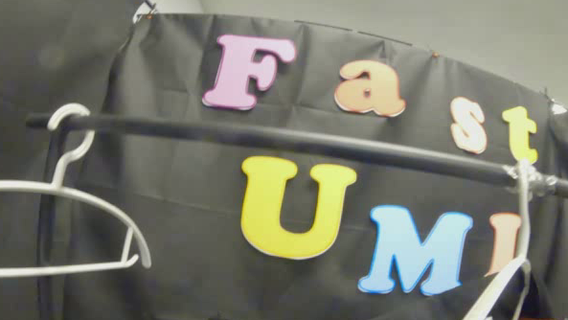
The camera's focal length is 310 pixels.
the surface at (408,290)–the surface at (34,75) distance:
127.6cm.
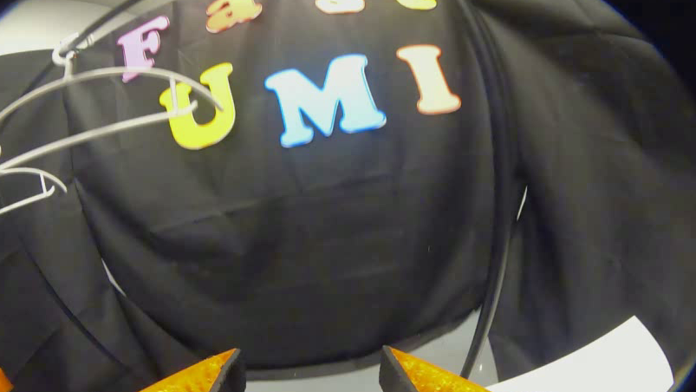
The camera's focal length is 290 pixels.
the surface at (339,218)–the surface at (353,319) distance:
41.9cm.
